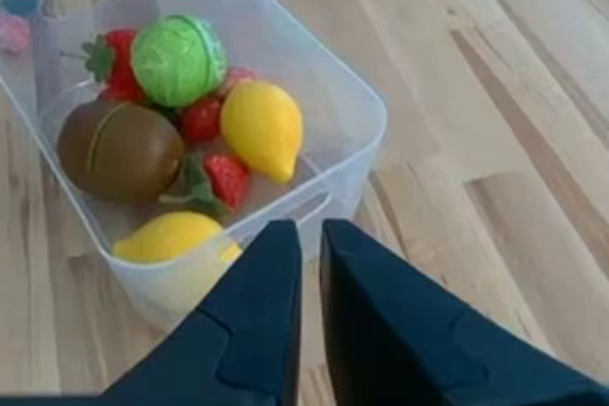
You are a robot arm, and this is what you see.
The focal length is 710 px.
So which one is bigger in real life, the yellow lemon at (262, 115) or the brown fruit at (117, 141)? brown fruit
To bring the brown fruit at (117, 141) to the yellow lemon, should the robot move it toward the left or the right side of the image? right
